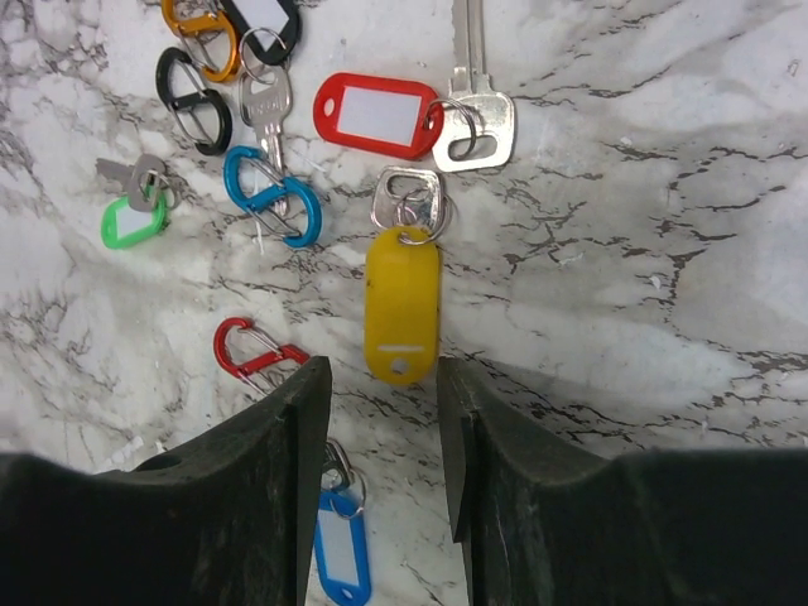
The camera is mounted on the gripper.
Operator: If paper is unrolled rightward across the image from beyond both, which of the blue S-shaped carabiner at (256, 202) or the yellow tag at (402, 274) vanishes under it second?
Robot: the yellow tag
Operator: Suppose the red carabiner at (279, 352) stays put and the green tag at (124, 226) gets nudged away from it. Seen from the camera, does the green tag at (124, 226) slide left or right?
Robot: left
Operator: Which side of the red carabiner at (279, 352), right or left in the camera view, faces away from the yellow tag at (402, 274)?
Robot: left
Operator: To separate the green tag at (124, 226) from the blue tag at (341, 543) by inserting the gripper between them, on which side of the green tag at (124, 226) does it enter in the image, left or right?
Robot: right
